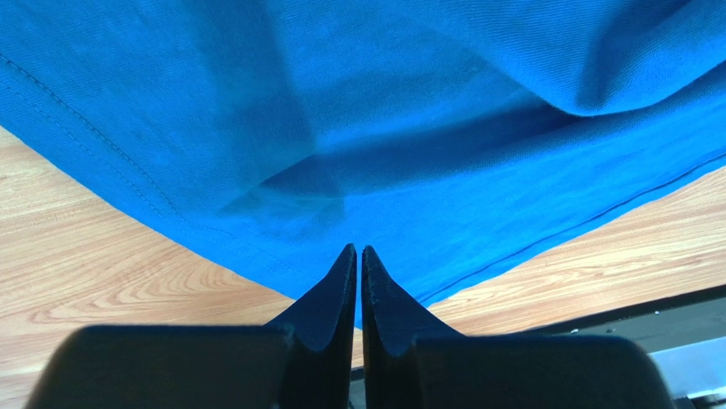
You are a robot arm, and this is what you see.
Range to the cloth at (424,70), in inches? 4.6 inches.
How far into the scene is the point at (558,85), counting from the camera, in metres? 0.111 metres.
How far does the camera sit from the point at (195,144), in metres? 0.124 metres.
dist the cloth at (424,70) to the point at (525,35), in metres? 0.028 metres.
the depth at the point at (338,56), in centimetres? 11.0 centimetres.
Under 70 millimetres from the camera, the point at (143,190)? No.
